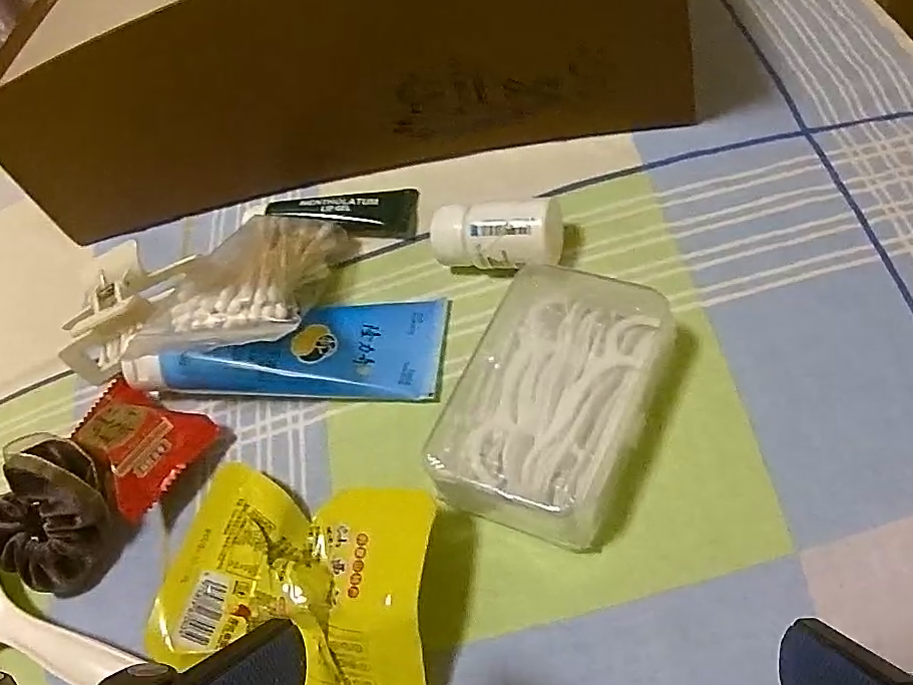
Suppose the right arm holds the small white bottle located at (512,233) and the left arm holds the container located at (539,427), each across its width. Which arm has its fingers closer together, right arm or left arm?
Right arm.
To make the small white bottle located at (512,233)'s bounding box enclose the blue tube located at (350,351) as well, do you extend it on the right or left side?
Left.
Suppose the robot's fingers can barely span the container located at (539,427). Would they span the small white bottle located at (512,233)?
Yes.
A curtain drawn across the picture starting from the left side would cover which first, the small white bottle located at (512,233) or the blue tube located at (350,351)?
The blue tube.
